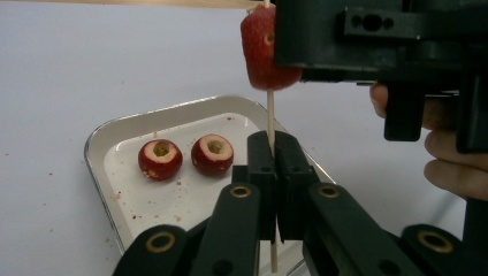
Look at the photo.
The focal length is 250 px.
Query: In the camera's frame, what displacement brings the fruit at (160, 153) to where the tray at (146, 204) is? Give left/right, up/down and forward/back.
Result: Left 4 mm, down 32 mm, back 16 mm.
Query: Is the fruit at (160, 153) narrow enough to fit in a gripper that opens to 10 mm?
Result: No.
